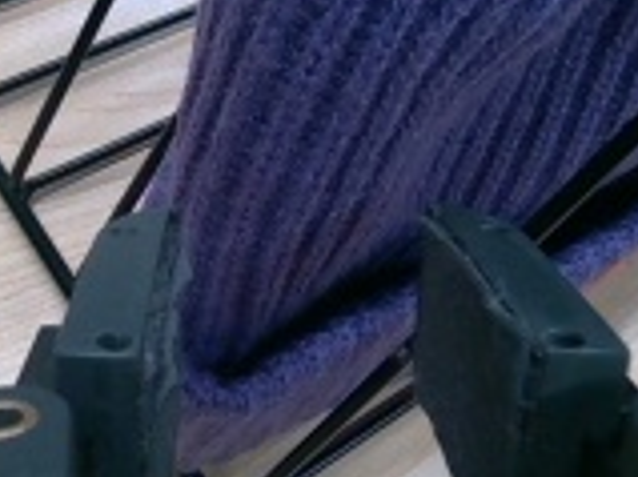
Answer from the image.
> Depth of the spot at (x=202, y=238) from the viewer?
It's roughly 107 mm from the lens.
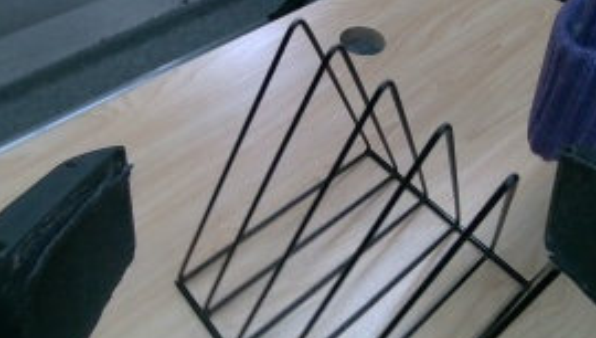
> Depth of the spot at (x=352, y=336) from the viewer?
It's roughly 318 mm from the lens.
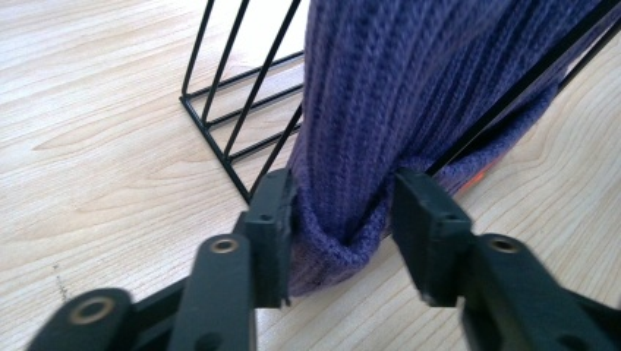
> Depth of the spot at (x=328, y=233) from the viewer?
It's roughly 97 mm from the lens.
